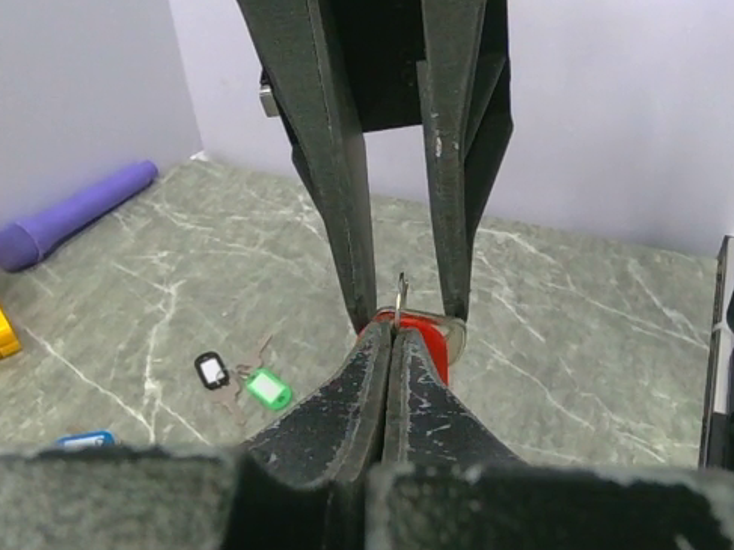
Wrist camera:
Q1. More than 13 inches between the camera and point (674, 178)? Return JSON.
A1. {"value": true}

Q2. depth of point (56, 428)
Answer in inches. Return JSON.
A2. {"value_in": 21.2}

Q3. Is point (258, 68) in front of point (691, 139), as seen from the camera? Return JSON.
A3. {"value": false}

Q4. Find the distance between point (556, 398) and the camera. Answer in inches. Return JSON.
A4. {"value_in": 20.4}

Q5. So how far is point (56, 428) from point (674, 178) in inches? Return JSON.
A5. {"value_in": 24.9}

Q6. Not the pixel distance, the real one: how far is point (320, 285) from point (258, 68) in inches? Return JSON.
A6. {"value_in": 13.3}

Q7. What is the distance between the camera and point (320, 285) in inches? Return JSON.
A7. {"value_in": 26.3}

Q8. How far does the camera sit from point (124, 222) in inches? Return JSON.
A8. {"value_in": 31.4}

